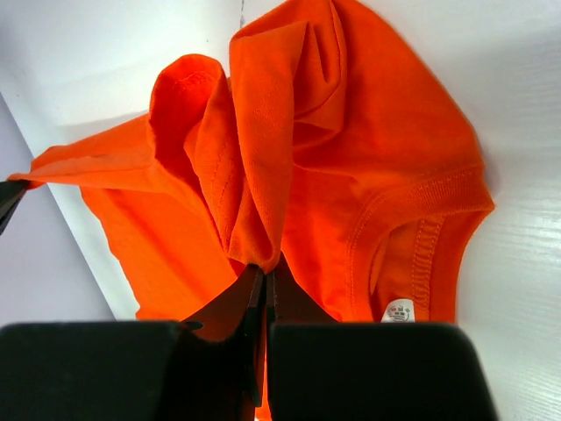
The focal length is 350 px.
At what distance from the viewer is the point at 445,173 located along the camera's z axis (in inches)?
6.40

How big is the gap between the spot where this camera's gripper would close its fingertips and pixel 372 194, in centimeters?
7.9

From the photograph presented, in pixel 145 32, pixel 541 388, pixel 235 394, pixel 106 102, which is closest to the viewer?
pixel 235 394

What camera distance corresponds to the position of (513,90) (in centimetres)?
14.4

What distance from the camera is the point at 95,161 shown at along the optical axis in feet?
1.154

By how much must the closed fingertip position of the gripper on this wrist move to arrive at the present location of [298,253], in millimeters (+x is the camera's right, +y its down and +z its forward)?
(18, 13, 123)

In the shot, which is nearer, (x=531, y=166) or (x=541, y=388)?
(x=531, y=166)

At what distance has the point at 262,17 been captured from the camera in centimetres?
18.3

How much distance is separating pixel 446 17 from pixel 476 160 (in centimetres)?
6.4

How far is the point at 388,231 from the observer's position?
20.0cm

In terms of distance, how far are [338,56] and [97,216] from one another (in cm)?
49.9

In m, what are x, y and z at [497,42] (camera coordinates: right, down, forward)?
(0.088, -0.070, 0.141)

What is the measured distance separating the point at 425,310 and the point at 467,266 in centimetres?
4.3

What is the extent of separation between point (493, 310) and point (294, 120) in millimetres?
151

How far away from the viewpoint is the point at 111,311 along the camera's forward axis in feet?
2.742

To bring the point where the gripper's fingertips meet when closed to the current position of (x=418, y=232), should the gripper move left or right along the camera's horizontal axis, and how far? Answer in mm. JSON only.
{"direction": "right", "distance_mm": 82}

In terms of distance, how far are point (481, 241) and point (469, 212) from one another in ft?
0.065

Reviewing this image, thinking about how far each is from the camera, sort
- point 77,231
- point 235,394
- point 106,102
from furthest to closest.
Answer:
1. point 77,231
2. point 106,102
3. point 235,394

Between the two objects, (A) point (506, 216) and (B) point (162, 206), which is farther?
(B) point (162, 206)

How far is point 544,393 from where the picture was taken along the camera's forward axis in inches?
7.52

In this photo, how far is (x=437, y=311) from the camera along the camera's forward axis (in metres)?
0.209

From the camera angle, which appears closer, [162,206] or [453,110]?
[453,110]

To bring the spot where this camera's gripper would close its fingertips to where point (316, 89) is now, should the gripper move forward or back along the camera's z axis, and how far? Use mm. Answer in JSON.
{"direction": "forward", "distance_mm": 26}

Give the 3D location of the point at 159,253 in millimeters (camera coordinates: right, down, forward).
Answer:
(-161, 53, 455)

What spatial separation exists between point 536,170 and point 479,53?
57 millimetres

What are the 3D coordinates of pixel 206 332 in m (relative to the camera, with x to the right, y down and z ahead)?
(-0.015, 0.024, 0.068)

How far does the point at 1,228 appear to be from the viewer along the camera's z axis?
45.8 centimetres
